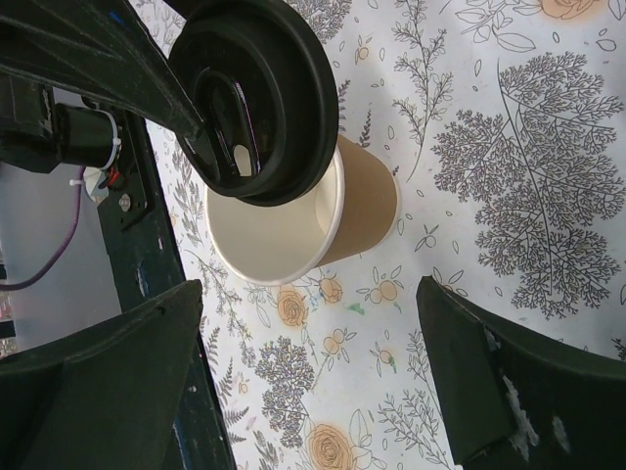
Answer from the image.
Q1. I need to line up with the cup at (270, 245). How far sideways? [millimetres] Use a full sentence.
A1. Centering the tool tip on the cup at (270, 245) calls for a sideways translation of 23 mm left.

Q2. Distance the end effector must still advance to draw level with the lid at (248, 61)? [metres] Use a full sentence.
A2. The gripper's remaining advance to be level with the lid at (248, 61) is 0.056 m.

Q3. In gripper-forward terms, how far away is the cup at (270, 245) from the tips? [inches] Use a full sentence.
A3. Only counting the approach direction, the cup at (270, 245) is forward of the fingertip plane by 2.3 in.

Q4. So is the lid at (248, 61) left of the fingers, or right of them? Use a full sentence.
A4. Relative to the end effector, the lid at (248, 61) falls on the left.

